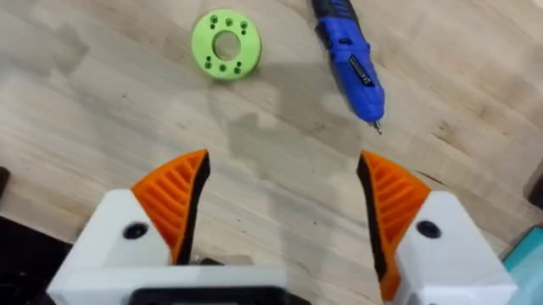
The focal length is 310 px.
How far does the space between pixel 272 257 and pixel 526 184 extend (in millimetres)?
434

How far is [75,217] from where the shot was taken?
45.9 cm

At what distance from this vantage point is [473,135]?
483 millimetres

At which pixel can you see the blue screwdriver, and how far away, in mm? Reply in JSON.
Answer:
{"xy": [349, 58], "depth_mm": 398}

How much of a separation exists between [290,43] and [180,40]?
0.15m

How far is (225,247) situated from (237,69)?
275mm

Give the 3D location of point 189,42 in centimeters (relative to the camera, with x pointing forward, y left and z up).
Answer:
(41.7, 11.5, 14.2)

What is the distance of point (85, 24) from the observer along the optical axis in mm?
401

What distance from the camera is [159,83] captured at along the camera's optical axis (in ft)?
1.40

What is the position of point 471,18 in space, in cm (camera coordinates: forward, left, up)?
(44.2, -28.0, 18.6)

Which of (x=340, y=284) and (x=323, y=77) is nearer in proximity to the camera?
(x=323, y=77)

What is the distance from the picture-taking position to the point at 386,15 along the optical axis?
431mm

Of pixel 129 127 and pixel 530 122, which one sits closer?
pixel 129 127

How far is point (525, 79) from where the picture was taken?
470 millimetres

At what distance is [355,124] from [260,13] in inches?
8.15

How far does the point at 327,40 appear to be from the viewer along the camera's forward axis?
0.41m

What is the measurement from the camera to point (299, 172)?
1.547 feet

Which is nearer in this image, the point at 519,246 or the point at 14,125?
the point at 14,125

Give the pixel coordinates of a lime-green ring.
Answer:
(226, 45)
